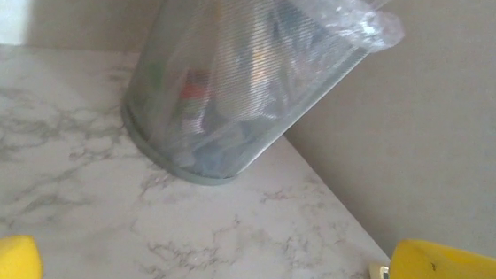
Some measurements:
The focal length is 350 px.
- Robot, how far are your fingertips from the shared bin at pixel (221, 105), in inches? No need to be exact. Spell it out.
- twelve inches
